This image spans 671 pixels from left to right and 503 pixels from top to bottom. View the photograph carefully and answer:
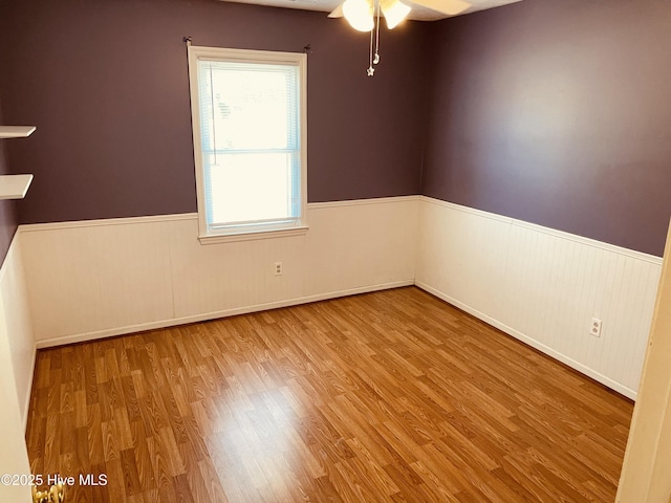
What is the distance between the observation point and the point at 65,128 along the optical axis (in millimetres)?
3338

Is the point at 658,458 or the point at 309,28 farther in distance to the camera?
the point at 309,28

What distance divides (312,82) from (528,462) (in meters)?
3.20

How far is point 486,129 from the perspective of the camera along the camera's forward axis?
12.9ft

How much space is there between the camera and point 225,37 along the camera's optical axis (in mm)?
3639

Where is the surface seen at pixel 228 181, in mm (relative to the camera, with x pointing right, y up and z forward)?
(-893, 579, 3963)

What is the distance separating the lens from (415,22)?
4305mm

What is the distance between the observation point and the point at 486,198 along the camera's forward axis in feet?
13.2

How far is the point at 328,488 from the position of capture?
2262 millimetres

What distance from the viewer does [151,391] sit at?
3037 mm

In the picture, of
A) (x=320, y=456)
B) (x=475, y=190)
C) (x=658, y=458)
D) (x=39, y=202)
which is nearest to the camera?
(x=658, y=458)

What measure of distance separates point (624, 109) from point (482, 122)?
4.03 ft

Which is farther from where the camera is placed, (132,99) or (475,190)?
(475,190)

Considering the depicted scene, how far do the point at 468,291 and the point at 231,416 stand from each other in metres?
2.46

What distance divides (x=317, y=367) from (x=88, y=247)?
193 centimetres

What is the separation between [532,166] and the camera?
11.6 feet

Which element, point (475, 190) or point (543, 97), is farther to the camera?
point (475, 190)

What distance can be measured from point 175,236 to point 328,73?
1.88 meters

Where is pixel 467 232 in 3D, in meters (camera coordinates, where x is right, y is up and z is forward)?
(1.18, 0.17, 4.27)

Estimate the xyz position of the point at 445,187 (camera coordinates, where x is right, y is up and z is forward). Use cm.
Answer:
(103, 61, 450)

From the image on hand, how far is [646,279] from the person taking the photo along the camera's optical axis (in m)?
2.86

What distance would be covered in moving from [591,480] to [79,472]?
2519 mm

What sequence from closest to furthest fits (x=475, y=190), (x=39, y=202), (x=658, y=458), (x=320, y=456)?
(x=658, y=458)
(x=320, y=456)
(x=39, y=202)
(x=475, y=190)
